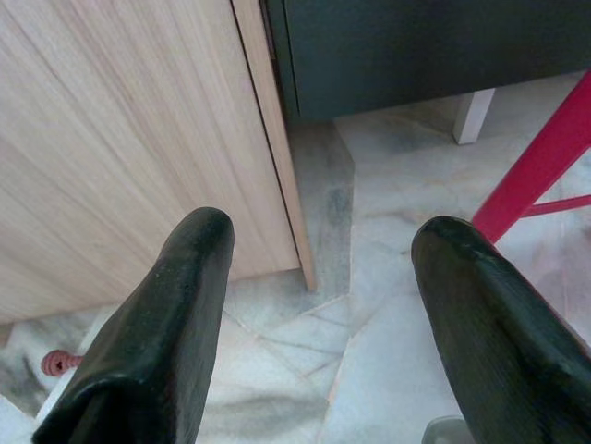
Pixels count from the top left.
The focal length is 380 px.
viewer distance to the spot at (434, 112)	88.9 cm.
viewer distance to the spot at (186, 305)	6.3 cm.
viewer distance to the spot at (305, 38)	45.1 cm.
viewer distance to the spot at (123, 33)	25.4 cm.
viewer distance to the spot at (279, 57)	46.2 cm.
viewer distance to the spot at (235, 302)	67.0 cm.
